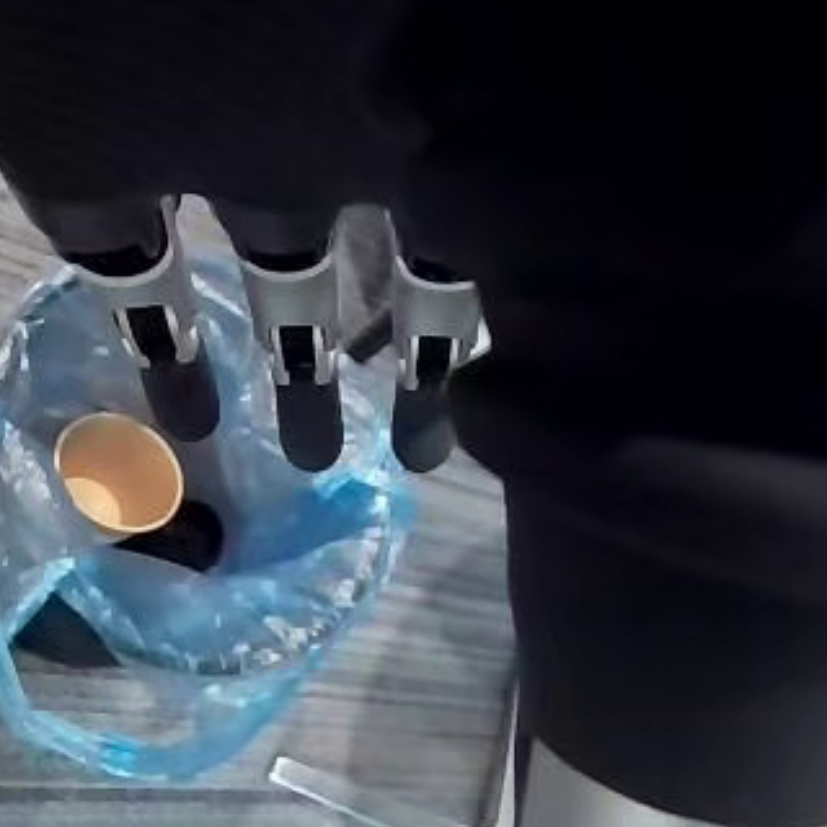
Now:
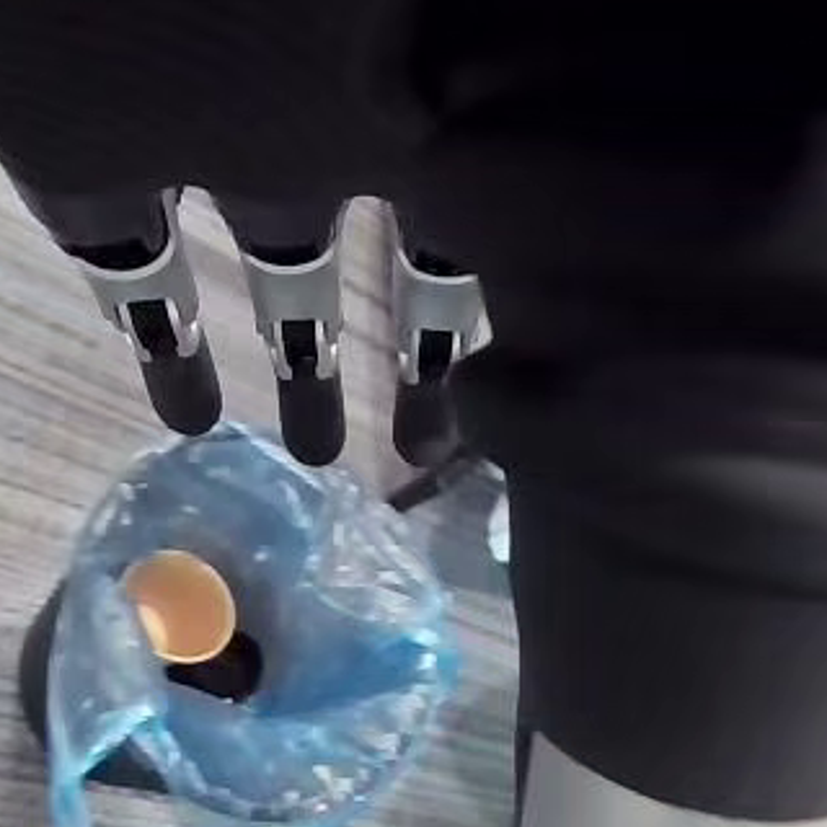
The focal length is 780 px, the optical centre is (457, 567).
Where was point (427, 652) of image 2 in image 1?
[379, 494]
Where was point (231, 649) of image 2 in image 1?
[187, 520]
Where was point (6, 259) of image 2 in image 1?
out of view
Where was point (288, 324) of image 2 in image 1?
on the gripper
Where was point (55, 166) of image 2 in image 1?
on the gripper
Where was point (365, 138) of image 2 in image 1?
on the gripper
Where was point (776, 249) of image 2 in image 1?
on the gripper
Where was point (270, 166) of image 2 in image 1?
on the gripper
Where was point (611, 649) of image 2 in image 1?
on the gripper
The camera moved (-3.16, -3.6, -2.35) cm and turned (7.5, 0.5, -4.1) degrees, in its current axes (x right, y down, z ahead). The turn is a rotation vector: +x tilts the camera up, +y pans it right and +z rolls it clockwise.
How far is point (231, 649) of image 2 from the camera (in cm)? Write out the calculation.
Match in image 1: (187, 520)
Lens distortion: small
Corrected for the turn = (187, 520) rotated by (-7.5, -0.5, 4.1) degrees = (180, 603)
Disparity in x = 180 − 231 = -51 px
Pixels from centre = 180 − 457 = -277 px
Depth = (focal length × move right − pixels from centre × move ahead) / disparity = (780 × (-3.16) − (-277) × (-2.35)) / (-51) = (-2464.8 − 650.95) / (-51) = -3115.75 / (-51) = 61.1 cm
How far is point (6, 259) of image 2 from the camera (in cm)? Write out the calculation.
Match in image 1: out of view, so can't triangulate
Depth ≈ 63.5 cm
